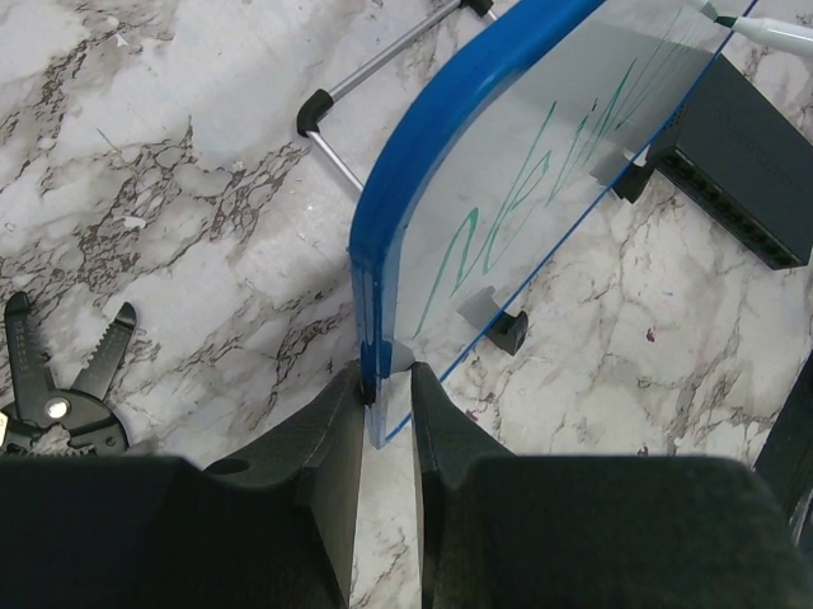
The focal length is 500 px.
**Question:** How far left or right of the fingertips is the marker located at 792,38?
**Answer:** Right 14.2 centimeters.

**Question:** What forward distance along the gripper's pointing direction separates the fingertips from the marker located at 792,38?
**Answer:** Approx. 10.5 centimeters.

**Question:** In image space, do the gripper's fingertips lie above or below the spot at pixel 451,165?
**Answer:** Below.

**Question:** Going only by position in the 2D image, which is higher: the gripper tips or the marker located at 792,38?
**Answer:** The marker located at 792,38.

